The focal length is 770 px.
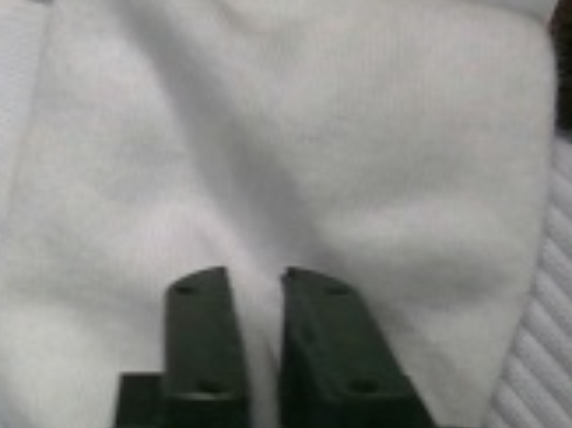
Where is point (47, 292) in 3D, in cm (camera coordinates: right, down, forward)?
(-3.6, 1.2, 11.2)

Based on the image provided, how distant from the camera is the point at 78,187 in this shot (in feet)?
0.39

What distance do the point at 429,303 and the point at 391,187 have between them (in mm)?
17

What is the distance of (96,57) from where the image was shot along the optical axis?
0.12 meters

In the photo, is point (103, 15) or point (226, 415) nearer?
point (226, 415)

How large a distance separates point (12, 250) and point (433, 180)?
6.4cm

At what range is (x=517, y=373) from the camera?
10.4 centimetres

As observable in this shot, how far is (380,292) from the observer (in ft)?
0.36

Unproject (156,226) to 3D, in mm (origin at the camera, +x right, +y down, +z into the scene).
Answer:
(-20, 2, 116)

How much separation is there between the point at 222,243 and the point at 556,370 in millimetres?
49

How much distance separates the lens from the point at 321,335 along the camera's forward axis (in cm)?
8.7

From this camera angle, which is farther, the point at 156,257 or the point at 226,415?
the point at 156,257

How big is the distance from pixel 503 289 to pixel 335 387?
1.59 inches

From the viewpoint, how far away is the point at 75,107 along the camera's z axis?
12.3cm

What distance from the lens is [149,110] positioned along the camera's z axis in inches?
4.73

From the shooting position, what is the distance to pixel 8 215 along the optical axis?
12.1 centimetres

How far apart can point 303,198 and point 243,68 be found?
20mm

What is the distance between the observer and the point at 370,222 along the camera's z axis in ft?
0.36

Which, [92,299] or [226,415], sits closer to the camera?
[226,415]

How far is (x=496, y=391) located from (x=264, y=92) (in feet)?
0.17

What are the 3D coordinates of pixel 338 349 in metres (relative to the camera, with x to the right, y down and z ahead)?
(0.006, 0.015, 0.083)
